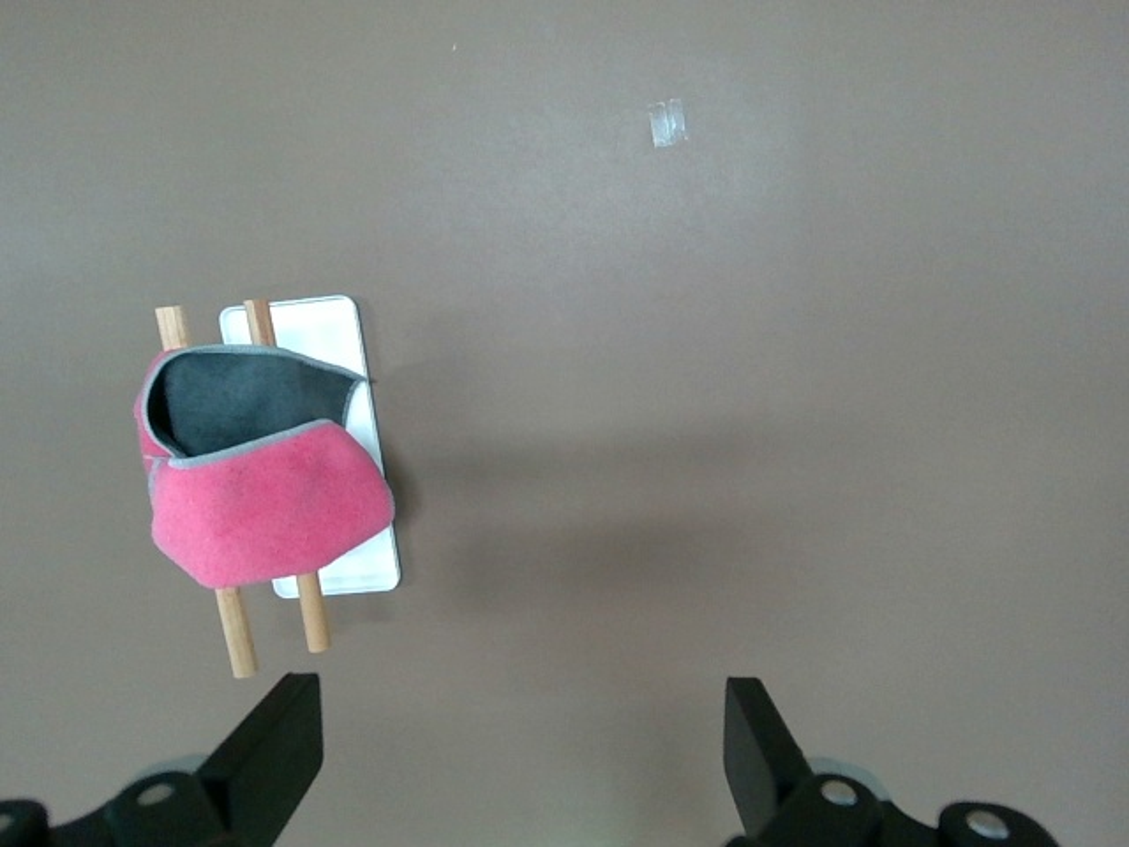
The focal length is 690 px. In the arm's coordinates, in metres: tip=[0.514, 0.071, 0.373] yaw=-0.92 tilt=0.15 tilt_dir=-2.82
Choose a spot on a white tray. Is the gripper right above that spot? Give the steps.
White tray: pixel (320, 327)
Going straight down, the gripper lands at: (579, 400)
Offset right in the picture: about -0.199 m
Offset up in the picture: about 0.061 m
Picture right, in the arm's axes = (cos(yaw), sin(yaw)) = (cos(-0.92), sin(-0.92)) = (0.606, -0.796)
Picture up, in the arm's axes = (-sin(yaw), cos(yaw)) = (0.796, 0.606)
Move = offset right * picture right + offset up * picture up = -0.199 * (0.606, -0.796) + 0.061 * (0.796, 0.606) = (-0.072, 0.195) m
Target = tip + move = (0.514, 0.071) + (-0.072, 0.195) = (0.442, 0.266) m
Distance to move = sqrt((-0.072)^2 + 0.195^2) = 0.208 m
Lined up (within 0.02 m)? 0.208 >= 0.02, so no
